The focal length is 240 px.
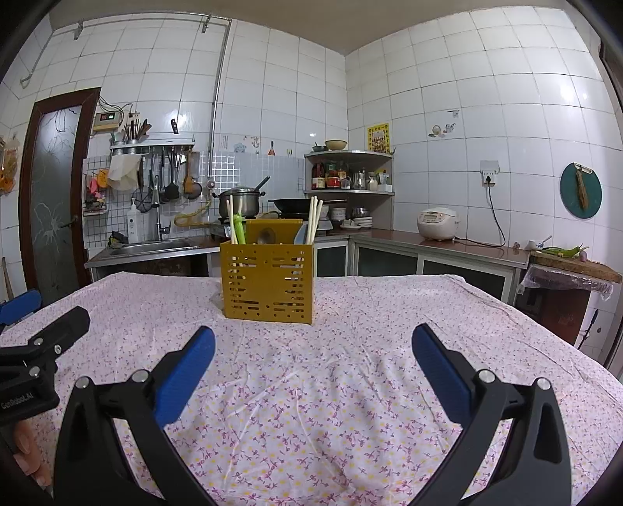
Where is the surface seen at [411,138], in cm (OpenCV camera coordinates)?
(80.3, -94.7, 165.0)

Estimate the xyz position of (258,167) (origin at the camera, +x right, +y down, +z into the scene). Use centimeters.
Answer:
(-40.7, -67.7, 171.5)

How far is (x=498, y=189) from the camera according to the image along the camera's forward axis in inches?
46.36

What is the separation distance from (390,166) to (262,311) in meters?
1.858

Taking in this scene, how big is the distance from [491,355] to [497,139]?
159.2 centimetres

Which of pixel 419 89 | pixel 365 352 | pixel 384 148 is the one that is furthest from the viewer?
pixel 384 148

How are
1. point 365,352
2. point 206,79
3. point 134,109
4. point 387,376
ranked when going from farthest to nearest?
point 206,79
point 134,109
point 365,352
point 387,376

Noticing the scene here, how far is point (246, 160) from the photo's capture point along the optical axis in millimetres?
1640

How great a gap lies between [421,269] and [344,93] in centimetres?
201.9

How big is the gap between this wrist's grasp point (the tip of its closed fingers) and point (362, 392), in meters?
0.152

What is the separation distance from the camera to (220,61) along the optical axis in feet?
4.288

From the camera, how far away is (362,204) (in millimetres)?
2161

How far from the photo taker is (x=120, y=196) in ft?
3.749

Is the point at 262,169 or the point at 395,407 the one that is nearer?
the point at 395,407

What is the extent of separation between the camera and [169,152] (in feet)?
4.056

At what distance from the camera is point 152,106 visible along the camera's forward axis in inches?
44.42

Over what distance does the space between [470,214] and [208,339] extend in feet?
5.725

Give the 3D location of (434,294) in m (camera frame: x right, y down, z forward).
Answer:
(0.276, 0.088, 0.487)

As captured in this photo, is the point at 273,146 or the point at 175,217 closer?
the point at 175,217

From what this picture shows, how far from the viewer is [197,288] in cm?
50.4

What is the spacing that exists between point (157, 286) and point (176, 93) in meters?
1.526

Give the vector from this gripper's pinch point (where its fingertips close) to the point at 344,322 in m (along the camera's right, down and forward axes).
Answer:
(0.052, 0.074, 0.256)

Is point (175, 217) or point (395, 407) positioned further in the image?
point (175, 217)

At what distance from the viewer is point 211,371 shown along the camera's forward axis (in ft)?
0.803

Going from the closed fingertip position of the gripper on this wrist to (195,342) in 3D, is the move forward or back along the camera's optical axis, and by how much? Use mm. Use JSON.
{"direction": "back", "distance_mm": 43}

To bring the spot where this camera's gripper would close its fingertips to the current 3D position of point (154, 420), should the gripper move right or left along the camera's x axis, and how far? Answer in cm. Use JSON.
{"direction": "left", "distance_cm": 4.5}
